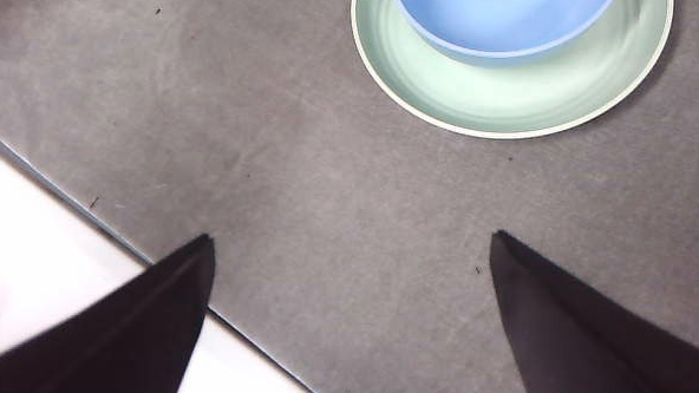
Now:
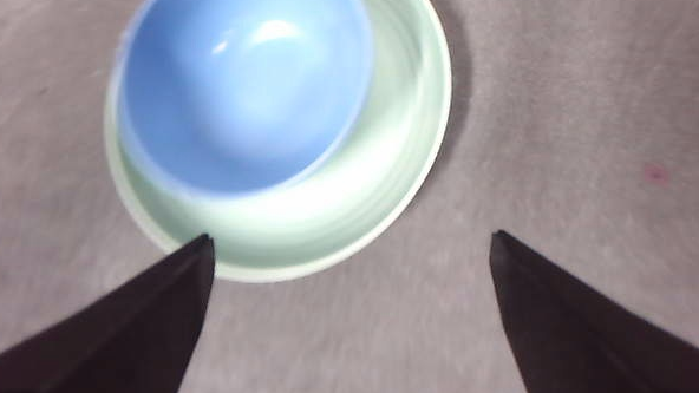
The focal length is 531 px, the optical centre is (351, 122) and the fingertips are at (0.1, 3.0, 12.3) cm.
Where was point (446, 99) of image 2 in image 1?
[655, 53]
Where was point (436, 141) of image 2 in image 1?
[632, 82]
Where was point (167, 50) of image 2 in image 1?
out of view
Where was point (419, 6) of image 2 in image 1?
out of view
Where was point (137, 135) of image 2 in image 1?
out of view
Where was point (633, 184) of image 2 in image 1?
out of view
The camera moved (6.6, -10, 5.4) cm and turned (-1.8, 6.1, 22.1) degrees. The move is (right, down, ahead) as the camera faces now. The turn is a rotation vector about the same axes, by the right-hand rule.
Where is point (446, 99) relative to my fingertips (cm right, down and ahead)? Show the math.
Same point in image 1: (655, 53)
Lens distortion: small
Without the rotation = (655, 53) rotated by (1.8, -6.1, -22.1) degrees = (539, -54)
Disparity in y = -54 - 99 = -153 px
Pixels from centre = -54 - 122 = -176 px
Depth = (focal length * move down - pixels from centre * move ahead) / disparity = (531 * (-10) - (-176) * 5.4) / (-153) = (-5310 - (-950.4)) / (-153) = -4359.6 / (-153) = 28.5 cm
Right of the camera = (x - centre x) * depth / focal length = (446 - 351) * 28.5 / 531 = 5.1 cm
Down from the camera = (y - centre y) * depth / focal length = (99 - 122) * 28.5 / 531 = -1.2 cm
Offset = (right, down, depth) - fingertips = (5.1, -1.2, 28.5) - (0.1, 3.0, 12.3) = (5.0, -4.2, 16.2) cm
Between the fingers? no
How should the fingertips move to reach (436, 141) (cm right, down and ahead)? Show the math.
Same point in image 1: (632, 82)
Lens distortion: small
Without the rotation = (632, 82) rotated by (1.8, -6.1, -22.1) degrees = (529, -21)
Disparity in y = -21 - 141 = -162 px
Pixels from centre = -21 - 122 = -143 px
Depth = (focal length * move down - pixels from centre * move ahead) / disparity = (531 * (-10) - (-143) * 5.4) / (-162) = (-5310 - (-772.2)) / (-162) = -4537.8 / (-162) = 28.0 cm
Right of the camera = (x - centre x) * depth / focal length = (436 - 351) * 28.0 / 531 = 4.5 cm
Down from the camera = (y - centre y) * depth / focal length = (141 - 122) * 28.0 / 531 = 1.0 cm
Offset = (right, down, depth) - fingertips = (4.5, 1.0, 28.0) - (0.1, 3.0, 12.3) = (4.4, -2.0, 15.7) cm
Between the fingers? no
